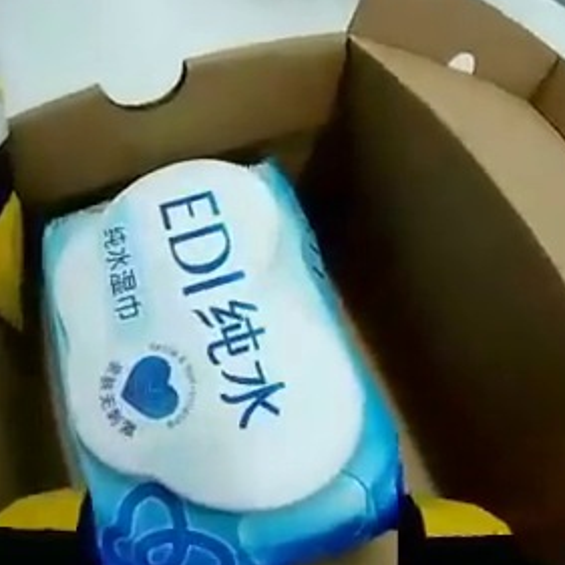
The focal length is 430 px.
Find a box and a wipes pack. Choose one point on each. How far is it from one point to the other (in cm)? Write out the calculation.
Box: at (547, 310), depth ≈ 8.6 cm
Wipes pack: at (234, 437), depth ≈ 9.6 cm
Offset in the image plane ≈ 8.4 cm
Depth offset = 9.6 - 8.6 = 1.0 cm
Straight-line distance = sqrt(offset in the image plane^2 + depth offset^2) = sqrt(8.4^2 + 1.0^2) = 8.5 cm
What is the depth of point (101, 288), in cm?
11.7
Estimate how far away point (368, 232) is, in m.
0.159
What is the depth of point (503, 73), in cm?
16.3
